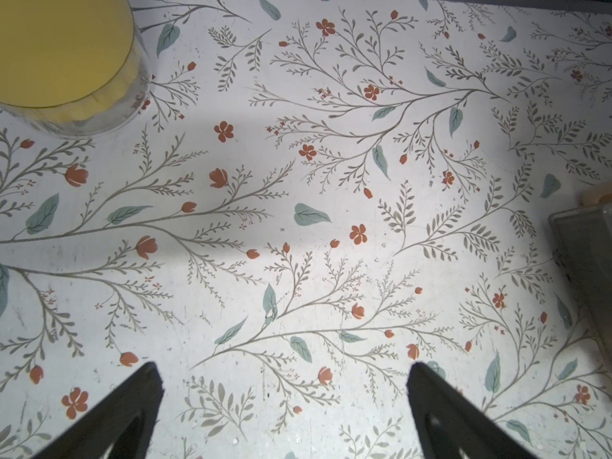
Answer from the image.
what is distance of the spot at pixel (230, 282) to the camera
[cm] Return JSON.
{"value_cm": 19.5}
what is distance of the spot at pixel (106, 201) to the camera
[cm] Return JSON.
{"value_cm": 18.2}
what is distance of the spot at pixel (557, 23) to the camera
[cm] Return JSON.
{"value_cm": 33.1}
